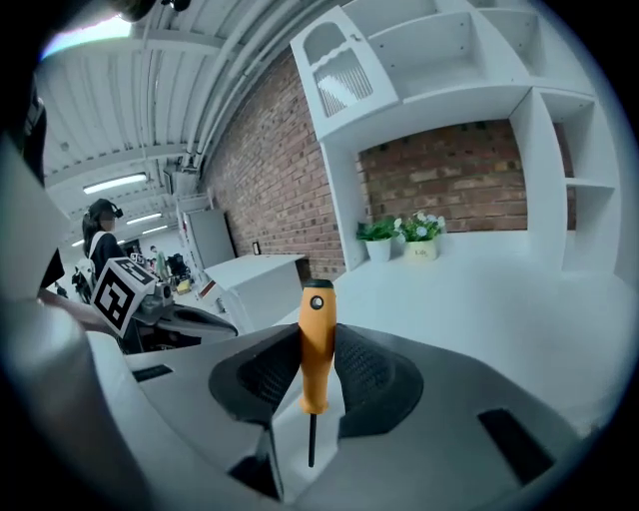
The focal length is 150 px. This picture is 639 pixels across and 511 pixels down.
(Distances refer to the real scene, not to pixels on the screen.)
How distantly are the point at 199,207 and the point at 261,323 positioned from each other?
2793 mm

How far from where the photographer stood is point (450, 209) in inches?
20.15

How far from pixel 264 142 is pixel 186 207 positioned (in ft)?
7.13

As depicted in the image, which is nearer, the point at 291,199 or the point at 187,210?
the point at 291,199

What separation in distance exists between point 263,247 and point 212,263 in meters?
1.01

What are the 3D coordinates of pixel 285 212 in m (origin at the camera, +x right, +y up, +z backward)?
(-0.272, 0.344, -1.205)

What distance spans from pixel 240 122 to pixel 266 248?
1502mm

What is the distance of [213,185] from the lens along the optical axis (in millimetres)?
2300

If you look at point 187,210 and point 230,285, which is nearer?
point 230,285

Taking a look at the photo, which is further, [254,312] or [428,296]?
[254,312]

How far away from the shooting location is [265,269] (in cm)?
96.9

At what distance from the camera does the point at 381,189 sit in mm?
683

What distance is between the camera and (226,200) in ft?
6.58

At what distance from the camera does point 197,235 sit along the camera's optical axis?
5.830 feet

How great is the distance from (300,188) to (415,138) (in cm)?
76.9

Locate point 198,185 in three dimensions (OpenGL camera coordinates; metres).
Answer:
(-3.022, 1.733, -3.021)

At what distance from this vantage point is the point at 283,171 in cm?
107.8

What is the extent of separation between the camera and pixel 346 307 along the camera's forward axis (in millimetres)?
359

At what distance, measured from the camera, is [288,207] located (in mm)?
1163

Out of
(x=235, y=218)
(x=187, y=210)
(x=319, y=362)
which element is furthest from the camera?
(x=187, y=210)

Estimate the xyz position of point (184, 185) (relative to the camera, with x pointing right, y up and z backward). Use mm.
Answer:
(-3188, 1637, -2705)

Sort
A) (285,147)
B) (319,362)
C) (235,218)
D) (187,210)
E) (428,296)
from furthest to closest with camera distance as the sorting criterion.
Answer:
(187,210), (235,218), (285,147), (428,296), (319,362)

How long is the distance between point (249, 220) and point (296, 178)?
93.4cm
